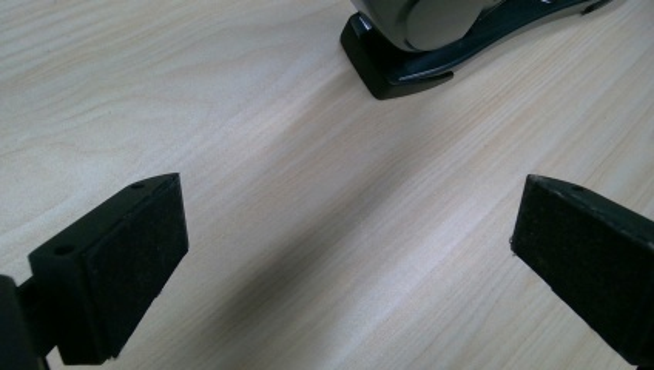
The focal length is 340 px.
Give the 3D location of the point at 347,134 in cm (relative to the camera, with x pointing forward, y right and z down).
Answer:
(17.0, 1.0, -2.6)

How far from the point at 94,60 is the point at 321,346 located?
6.45 inches

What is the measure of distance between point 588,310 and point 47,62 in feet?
0.702

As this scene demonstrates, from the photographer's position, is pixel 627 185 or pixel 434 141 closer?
pixel 434 141

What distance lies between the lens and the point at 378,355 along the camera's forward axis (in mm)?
144

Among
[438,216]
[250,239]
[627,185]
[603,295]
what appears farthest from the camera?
[627,185]

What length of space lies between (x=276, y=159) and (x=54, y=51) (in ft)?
0.365

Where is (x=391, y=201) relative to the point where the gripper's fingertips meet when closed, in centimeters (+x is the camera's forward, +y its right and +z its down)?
(5.4, 2.2, 0.6)

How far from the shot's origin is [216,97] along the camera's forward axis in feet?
0.526

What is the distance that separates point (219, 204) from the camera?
14.7 cm

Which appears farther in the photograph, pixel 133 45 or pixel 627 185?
pixel 627 185

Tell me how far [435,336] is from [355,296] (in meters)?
0.042

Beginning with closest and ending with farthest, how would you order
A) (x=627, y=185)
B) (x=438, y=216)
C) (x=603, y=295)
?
(x=603, y=295)
(x=438, y=216)
(x=627, y=185)

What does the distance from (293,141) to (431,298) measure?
0.099 m

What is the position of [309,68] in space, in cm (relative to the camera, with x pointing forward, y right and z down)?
(17.6, -0.9, -6.1)

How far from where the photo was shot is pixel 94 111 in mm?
147

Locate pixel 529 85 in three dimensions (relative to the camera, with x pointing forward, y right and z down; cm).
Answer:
(20.7, 12.6, -6.2)

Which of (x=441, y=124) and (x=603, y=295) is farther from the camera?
(x=441, y=124)

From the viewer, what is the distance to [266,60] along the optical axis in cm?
17.2

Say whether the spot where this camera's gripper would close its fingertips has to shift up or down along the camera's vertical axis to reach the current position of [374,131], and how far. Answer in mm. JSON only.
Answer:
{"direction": "up", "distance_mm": 30}

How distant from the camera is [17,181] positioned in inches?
5.24

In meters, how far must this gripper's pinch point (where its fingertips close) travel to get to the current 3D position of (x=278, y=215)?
0.052

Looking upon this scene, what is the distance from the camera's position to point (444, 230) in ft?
0.549

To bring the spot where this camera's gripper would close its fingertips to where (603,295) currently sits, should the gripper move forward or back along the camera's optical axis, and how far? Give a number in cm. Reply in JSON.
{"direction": "back", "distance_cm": 4.3}

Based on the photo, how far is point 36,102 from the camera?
0.469 ft

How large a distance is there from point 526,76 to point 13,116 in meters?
0.269

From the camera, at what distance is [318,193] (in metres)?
0.158
